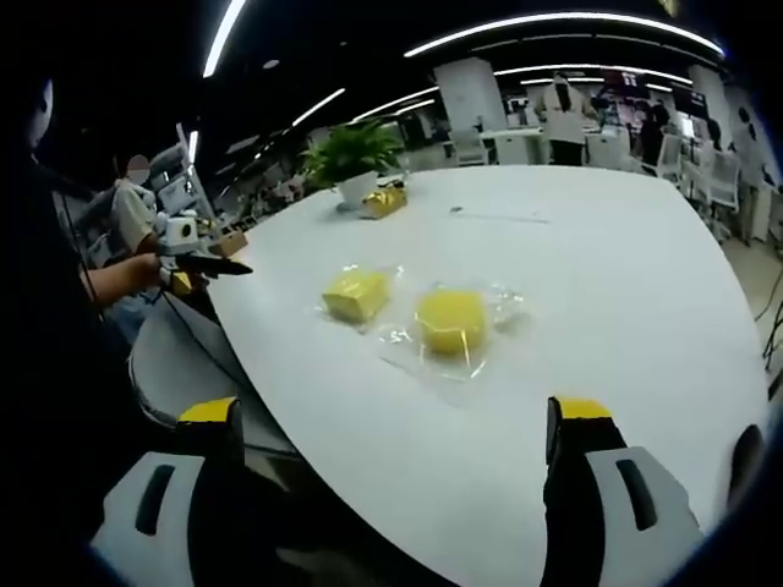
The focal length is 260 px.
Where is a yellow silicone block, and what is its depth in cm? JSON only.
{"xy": [449, 314], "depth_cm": 27.0}
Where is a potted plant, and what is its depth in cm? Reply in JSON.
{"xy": [346, 164], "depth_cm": 81.8}
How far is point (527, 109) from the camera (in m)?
3.902
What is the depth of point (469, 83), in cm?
383.9
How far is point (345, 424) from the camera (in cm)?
23.5
